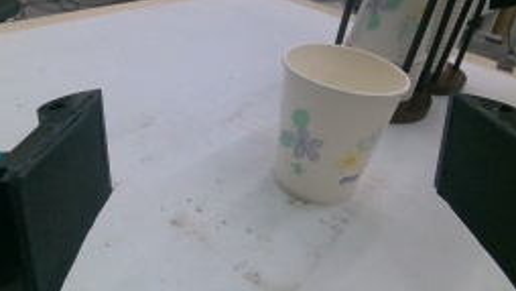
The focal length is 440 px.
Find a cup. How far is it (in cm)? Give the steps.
Position in the image: (321, 163)
Edge pixels: (334, 203), (349, 47)
Size in the image = √((349 − 334)² + (203 − 47)²) = 157 px
Real size ≈ 9.8 cm
Depth = focal length × real size ÷ size in the image = 440 × 9.8 ÷ 157 = 27.5 cm
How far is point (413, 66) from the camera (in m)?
0.371
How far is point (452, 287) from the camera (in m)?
0.228
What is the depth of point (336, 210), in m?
0.269
